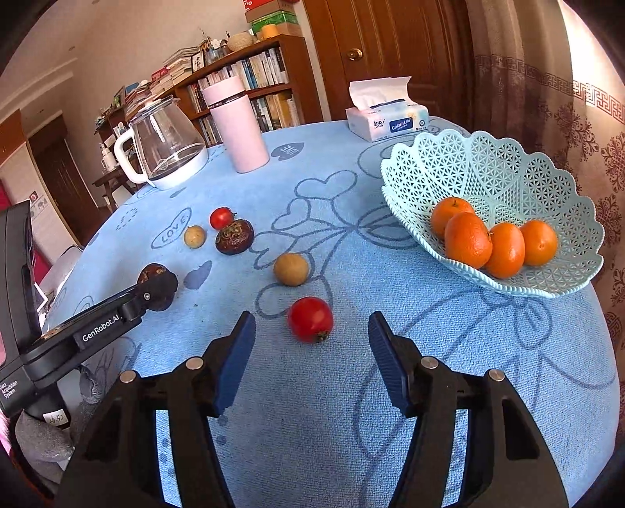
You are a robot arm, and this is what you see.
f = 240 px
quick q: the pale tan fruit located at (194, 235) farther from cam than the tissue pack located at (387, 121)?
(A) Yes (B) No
B
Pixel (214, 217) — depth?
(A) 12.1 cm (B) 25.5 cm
B
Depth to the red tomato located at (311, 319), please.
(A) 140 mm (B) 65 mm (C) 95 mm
A
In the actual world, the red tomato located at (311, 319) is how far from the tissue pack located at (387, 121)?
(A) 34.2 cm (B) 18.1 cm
A
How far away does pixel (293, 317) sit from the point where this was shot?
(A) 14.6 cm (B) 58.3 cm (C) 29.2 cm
A
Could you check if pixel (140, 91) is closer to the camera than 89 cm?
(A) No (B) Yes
A
